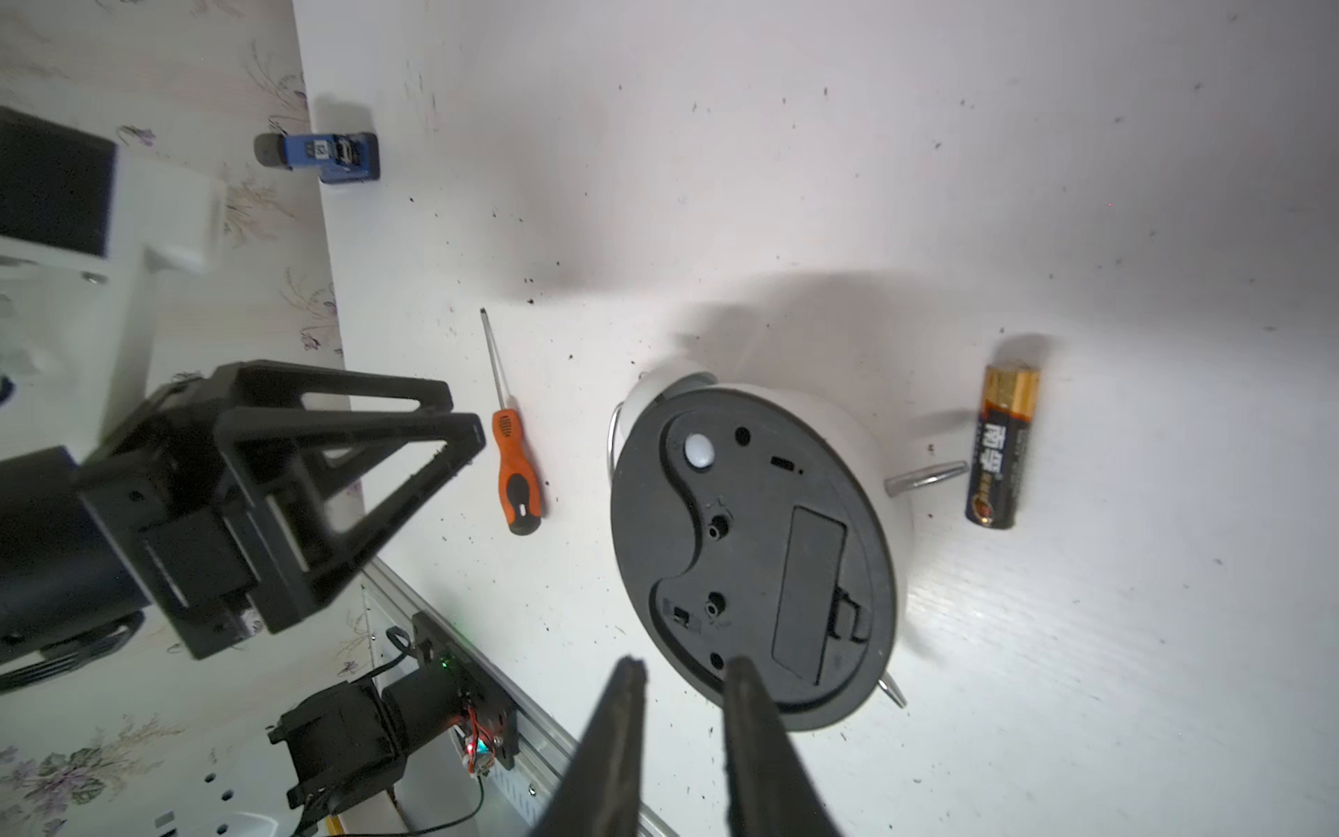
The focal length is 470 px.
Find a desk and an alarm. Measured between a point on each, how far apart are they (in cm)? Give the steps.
Desk: pixel (797, 181), depth ≈ 18.5 cm
Alarm: pixel (754, 551), depth ≈ 16.3 cm
Offset across the image ≈ 13.2 cm
Depth offset = 18.5 − 16.3 = 2.2 cm
Straight-line distance = √(offset across the image² + depth offset²) = √(13.2² + 2.2²) = 13.4 cm
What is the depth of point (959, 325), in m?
0.158
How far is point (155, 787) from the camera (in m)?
0.557
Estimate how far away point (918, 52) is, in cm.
15.3
